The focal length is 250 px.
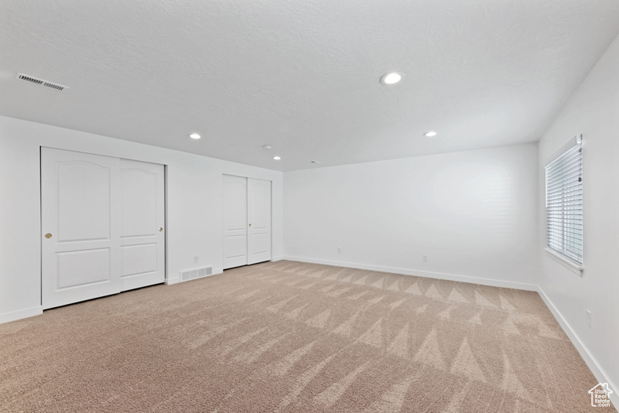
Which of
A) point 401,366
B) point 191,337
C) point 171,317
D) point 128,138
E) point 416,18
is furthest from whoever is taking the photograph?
point 128,138

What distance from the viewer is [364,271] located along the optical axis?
547 centimetres

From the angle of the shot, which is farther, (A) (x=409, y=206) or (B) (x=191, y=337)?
(A) (x=409, y=206)

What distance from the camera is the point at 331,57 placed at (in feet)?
5.97

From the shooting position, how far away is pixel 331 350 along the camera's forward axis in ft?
7.59

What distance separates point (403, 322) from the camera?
2.94 meters

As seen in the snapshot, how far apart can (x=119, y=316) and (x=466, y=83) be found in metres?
4.49

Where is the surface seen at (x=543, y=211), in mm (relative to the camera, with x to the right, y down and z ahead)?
(3463, 74, 3727)

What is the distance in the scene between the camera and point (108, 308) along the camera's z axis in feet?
11.0

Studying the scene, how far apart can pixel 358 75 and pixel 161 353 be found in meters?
2.96

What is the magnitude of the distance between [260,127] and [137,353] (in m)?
2.74

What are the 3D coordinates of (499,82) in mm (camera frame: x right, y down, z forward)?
(1615, -1056, 2141)

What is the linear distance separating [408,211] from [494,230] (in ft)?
4.80

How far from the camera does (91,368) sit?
2.05 m

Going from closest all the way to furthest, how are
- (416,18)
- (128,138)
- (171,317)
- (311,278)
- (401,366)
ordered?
(416,18) < (401,366) < (171,317) < (128,138) < (311,278)

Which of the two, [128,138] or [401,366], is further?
[128,138]

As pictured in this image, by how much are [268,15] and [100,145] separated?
3687 millimetres

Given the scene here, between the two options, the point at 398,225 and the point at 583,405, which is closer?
the point at 583,405

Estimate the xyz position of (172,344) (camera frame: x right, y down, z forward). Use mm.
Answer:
(-1314, 1329, 2424)

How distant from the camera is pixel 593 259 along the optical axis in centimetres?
201

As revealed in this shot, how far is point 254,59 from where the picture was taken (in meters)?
1.84

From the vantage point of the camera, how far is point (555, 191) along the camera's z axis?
319 centimetres

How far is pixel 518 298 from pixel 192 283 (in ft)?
17.4
